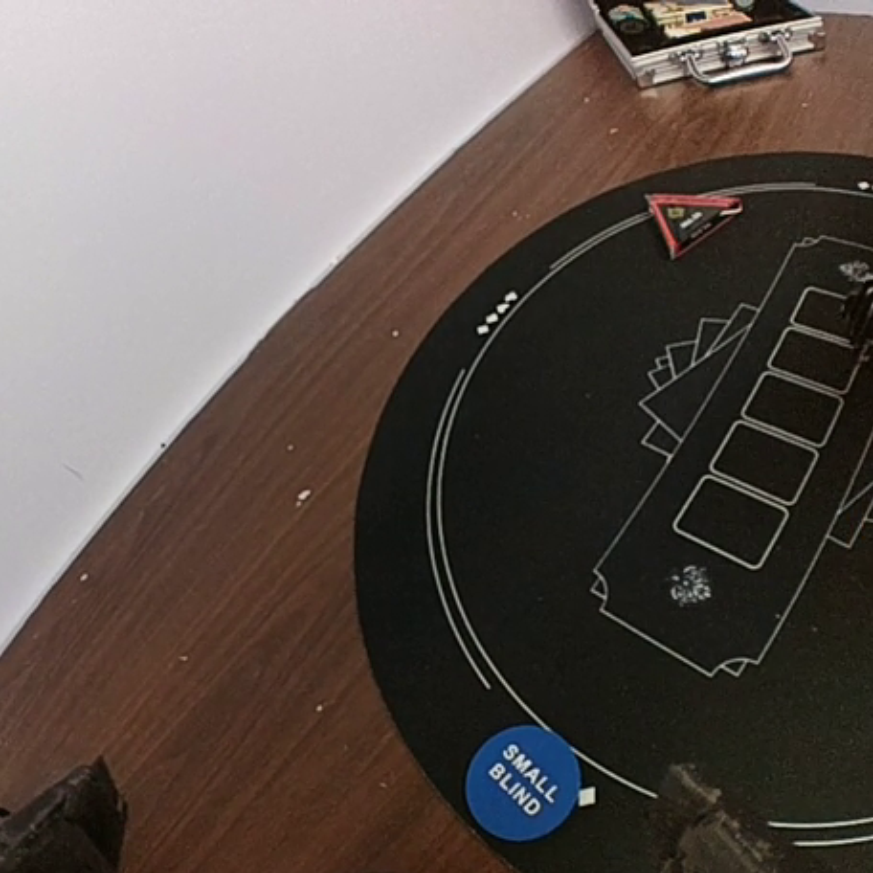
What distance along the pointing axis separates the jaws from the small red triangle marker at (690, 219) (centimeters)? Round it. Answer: 34 centimeters
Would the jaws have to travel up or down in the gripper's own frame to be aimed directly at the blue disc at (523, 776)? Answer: down
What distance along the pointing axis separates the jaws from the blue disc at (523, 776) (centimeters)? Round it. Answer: 11 centimeters
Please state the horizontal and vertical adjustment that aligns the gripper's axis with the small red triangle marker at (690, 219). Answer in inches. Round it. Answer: 8 inches right, 4 inches up
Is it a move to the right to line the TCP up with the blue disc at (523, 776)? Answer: yes
